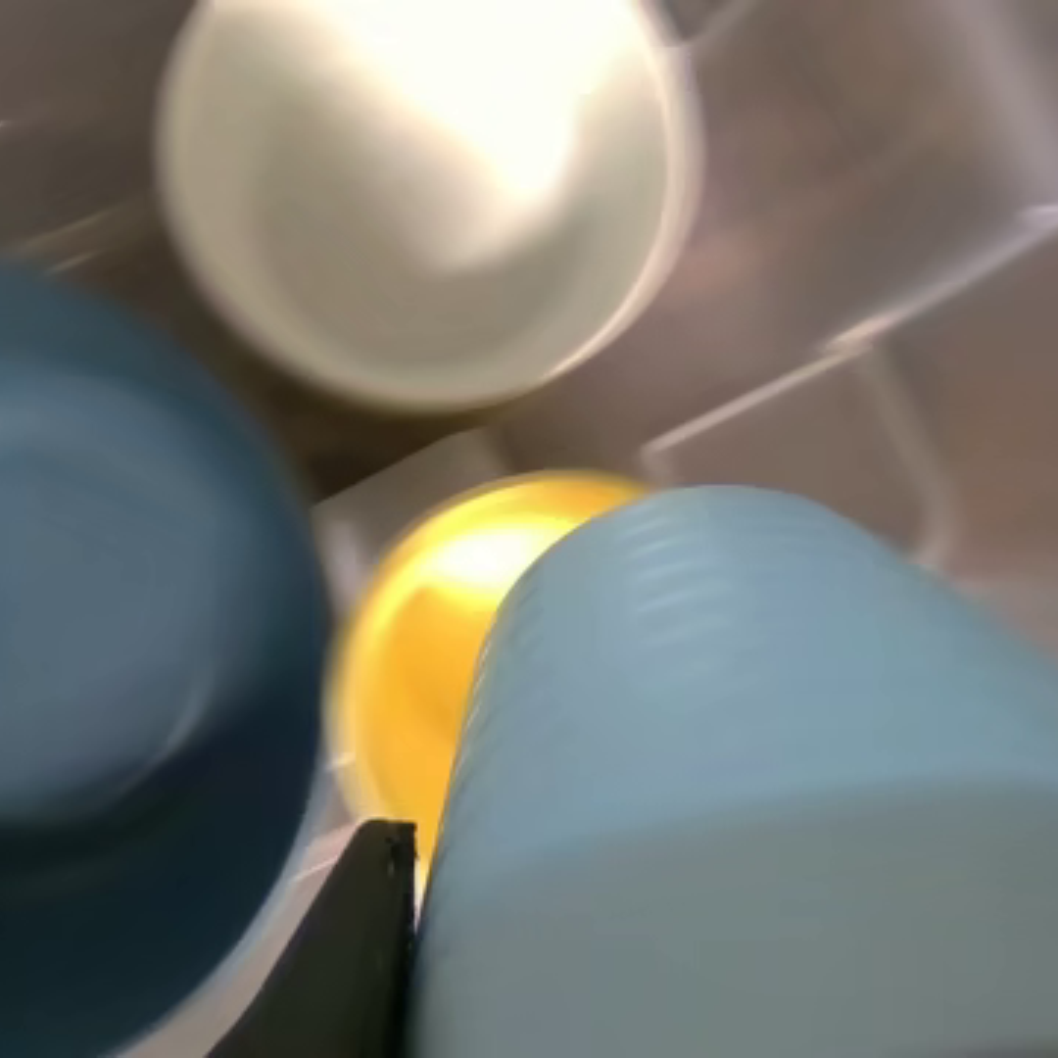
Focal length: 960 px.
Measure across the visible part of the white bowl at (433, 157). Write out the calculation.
Real size ≈ 12.1 cm
Edges: (166, 205), (692, 205)
Size in the image = 692 − 166 = 526 px
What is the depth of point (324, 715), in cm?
20.6
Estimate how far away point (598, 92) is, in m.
0.233
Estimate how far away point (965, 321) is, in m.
0.292
